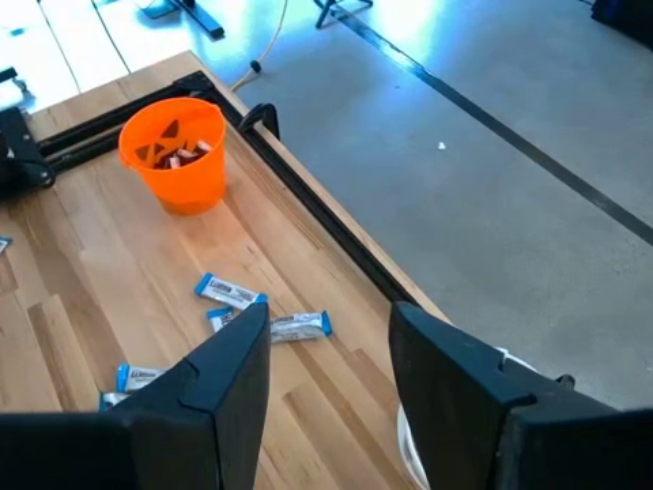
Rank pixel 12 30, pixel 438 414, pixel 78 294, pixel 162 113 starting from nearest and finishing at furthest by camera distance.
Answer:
pixel 438 414, pixel 78 294, pixel 162 113, pixel 12 30

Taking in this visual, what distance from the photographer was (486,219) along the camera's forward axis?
69.07 inches

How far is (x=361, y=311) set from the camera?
0.580 m

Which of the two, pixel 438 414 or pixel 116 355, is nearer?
pixel 438 414

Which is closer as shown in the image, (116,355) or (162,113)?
(116,355)

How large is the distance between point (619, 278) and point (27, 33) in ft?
10.267

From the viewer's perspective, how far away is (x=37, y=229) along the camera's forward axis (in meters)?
0.641

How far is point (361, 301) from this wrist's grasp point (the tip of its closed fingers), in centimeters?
48.3

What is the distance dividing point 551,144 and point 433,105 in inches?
21.42

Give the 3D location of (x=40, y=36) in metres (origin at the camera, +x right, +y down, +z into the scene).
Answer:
(-1.620, -1.182, 2.358)

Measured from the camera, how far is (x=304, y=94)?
216.6 cm

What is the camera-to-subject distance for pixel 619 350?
147.0 centimetres

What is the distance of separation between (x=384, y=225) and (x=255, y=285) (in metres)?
1.185

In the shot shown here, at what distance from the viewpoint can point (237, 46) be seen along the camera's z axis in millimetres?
2393

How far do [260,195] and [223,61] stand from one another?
6.290 feet

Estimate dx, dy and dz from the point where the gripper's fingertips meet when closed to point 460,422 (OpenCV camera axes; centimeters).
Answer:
(1.9, 1.0, -3.8)

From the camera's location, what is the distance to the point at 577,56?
7.701 feet

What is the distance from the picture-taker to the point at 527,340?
148.1cm

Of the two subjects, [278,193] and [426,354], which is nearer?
[426,354]

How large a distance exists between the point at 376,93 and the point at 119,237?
5.864 ft

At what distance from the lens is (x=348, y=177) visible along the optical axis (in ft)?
6.119

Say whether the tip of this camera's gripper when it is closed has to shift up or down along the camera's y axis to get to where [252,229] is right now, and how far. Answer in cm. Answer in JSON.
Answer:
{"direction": "up", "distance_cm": 4.2}

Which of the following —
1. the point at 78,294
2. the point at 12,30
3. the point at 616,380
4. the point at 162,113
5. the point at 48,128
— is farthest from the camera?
the point at 12,30

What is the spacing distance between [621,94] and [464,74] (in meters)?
0.721

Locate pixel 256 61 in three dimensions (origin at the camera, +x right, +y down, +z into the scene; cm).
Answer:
(-37.0, -96.0, 228.8)

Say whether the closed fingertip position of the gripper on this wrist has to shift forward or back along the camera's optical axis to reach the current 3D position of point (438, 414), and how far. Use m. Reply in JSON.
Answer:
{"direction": "back", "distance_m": 0.030}

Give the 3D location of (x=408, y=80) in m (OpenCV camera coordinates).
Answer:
(0.406, -0.816, 2.226)
